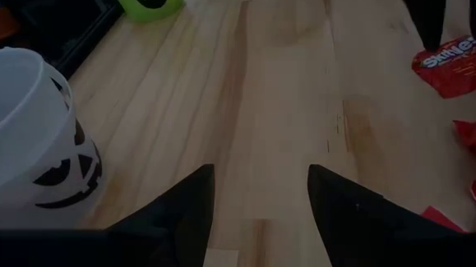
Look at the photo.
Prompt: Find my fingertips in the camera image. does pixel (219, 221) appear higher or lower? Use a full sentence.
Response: In the camera image, pixel (219, 221) appears lower than the fingertips.

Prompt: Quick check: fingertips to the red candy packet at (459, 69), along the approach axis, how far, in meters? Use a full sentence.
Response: Ignoring sideways offset, the red candy packet at (459, 69) is ahead of the fingertips along the approach axis by 0.173 meters.

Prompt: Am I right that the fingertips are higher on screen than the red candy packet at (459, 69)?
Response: No.

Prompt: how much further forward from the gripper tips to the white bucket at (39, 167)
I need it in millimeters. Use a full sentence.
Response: Depth-wise, along the approach, the white bucket at (39, 167) lies in front of the fingers by 70 millimeters.

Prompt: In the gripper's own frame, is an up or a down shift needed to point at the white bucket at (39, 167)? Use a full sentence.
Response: For pointing at the white bucket at (39, 167), the required vertical shift in the end effector's frame is down.

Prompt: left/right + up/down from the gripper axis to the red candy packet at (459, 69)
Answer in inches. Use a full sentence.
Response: In the gripper's own frame, pointing the fingers straight at the red candy packet at (459, 69) calls for a shift of 8.2 inches to the right and 1.0 inches up.

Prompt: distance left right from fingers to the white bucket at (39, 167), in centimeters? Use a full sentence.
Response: The side offset from the fingertips to the white bucket at (39, 167) works out to 15.3 centimeters to the left.

